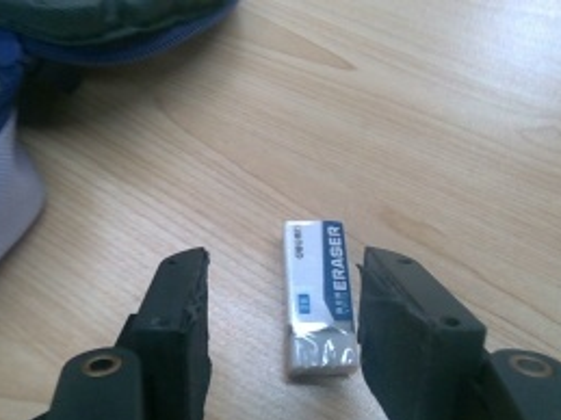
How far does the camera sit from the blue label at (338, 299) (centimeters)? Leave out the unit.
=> 12.7
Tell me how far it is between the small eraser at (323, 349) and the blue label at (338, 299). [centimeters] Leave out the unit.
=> 1.4
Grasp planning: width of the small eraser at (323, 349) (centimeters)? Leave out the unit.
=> 1.6
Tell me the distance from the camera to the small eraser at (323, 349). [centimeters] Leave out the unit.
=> 12.2
